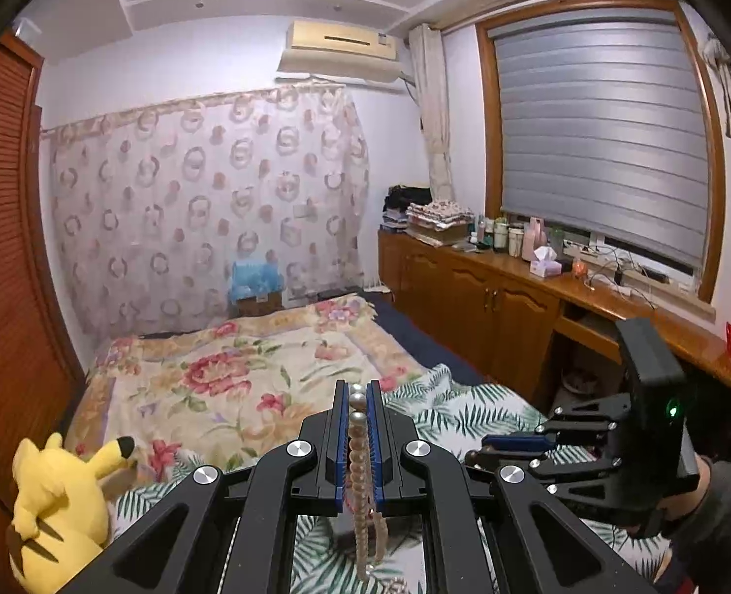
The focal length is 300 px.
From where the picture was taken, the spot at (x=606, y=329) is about 97 cm away.
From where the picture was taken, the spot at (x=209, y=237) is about 178 cm away.
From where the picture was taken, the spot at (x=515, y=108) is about 149 cm away.
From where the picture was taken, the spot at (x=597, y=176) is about 118 cm away.
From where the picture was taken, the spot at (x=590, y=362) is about 124 cm away.
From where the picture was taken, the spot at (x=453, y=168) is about 205 cm away.
